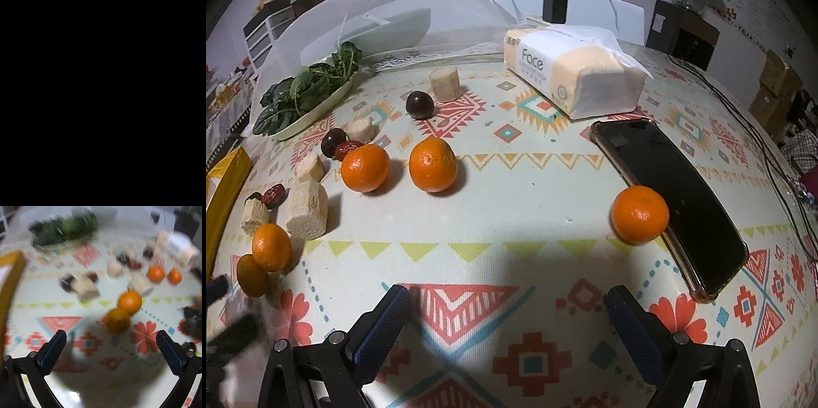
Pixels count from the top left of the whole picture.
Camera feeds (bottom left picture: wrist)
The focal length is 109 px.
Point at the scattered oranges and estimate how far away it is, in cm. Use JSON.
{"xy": [129, 302], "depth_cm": 13.8}
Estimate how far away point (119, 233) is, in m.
0.335
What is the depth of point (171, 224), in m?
0.711
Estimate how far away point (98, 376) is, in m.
0.109
